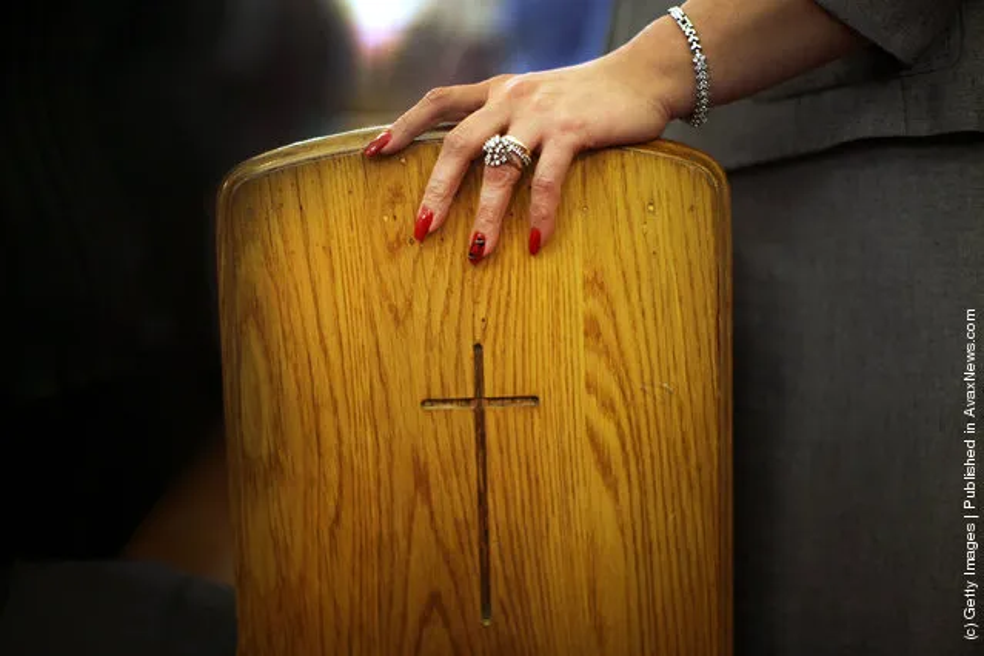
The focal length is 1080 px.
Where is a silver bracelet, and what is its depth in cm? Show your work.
Location: (696, 68)
Endpoints: (682, 10), (706, 122)
Size in the image = sqrt((706 - 682)^2 + (122 - 10)^2) = 115 px
Actual size ≈ 6.0 cm
Distance from the camera = focal length * actual size / size in the image = 1080 * 6.0 / 115 = 56.3 cm
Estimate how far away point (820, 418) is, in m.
0.61
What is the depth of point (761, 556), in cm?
63.9
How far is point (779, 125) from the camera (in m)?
0.62
